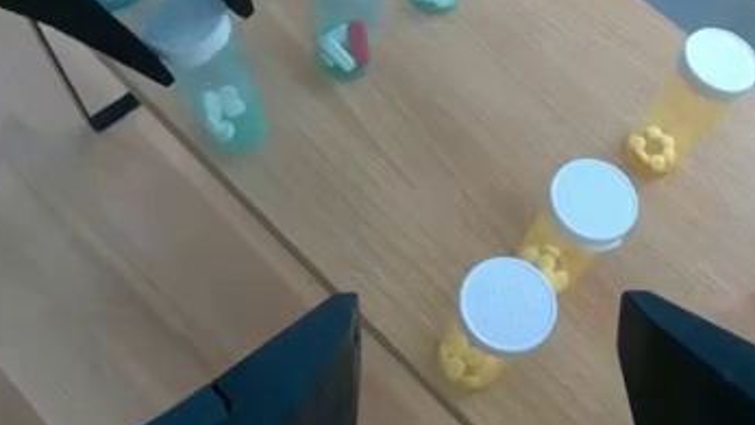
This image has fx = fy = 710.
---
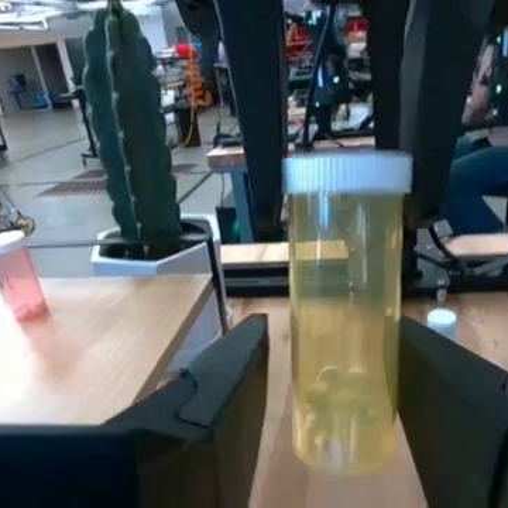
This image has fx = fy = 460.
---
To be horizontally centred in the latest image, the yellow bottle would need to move left.
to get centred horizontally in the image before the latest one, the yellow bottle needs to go left.
